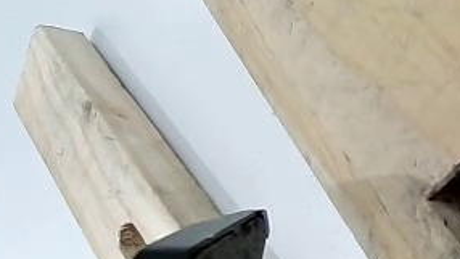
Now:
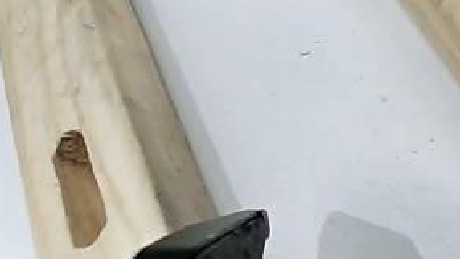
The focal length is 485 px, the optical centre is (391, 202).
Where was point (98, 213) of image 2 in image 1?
out of view
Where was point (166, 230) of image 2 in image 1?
out of view
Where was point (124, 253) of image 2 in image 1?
out of view
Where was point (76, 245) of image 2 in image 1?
out of view
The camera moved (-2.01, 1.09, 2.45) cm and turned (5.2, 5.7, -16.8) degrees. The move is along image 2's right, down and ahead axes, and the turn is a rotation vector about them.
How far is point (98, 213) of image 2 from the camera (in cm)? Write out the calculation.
Match in image 1: out of view, so can't triangulate
Depth by eye ~ 11.7 cm
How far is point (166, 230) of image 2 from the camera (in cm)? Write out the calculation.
Match in image 1: out of view, so can't triangulate
Depth by eye ~ 10.1 cm
